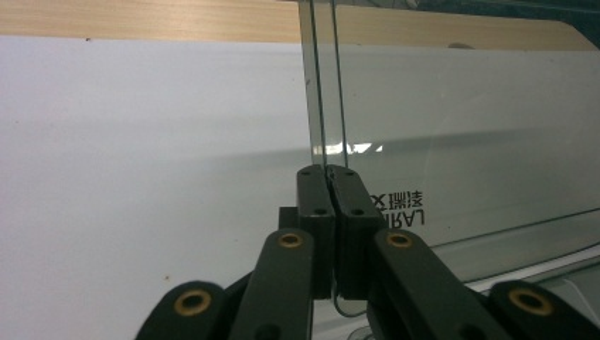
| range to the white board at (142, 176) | 6.1 inches |
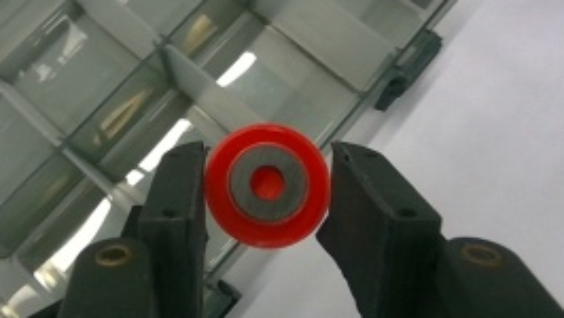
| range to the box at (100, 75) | 7.4 inches |
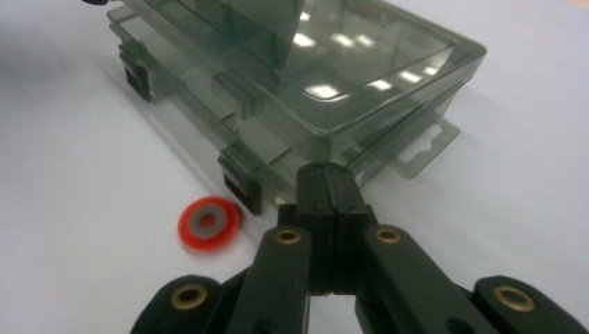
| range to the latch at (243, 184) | 5.1 inches |
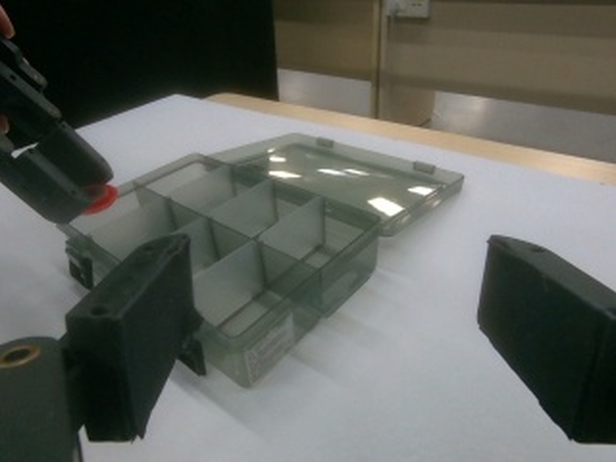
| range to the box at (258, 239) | 10.1 inches |
